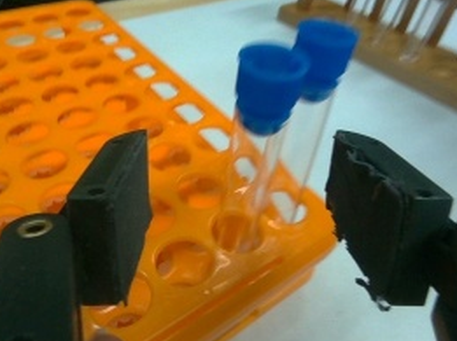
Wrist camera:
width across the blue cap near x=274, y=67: 15 millimeters
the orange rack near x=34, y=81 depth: 196 millimeters
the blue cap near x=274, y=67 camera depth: 89 millimeters
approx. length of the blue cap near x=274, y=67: 22 millimeters
